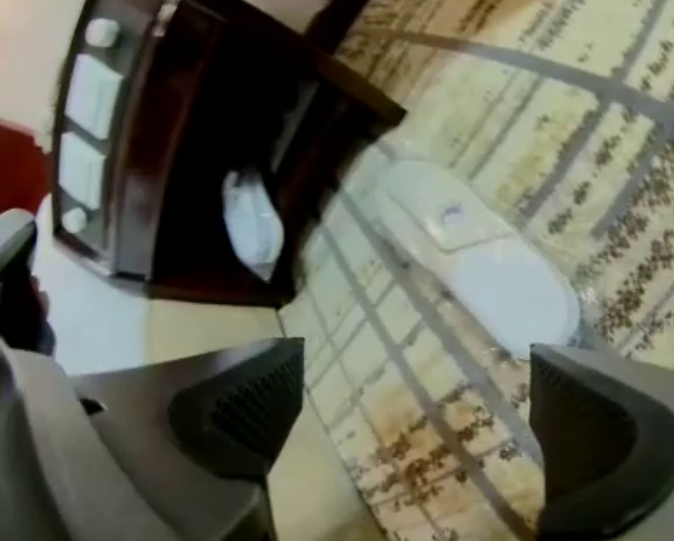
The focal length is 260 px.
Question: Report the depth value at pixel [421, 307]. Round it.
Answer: 34 centimeters

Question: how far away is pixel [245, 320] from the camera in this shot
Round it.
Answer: 60 centimeters

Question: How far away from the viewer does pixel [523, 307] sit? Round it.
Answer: 19 centimeters

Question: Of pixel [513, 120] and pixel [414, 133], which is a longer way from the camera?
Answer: pixel [414, 133]

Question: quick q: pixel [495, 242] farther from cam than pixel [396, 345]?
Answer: no

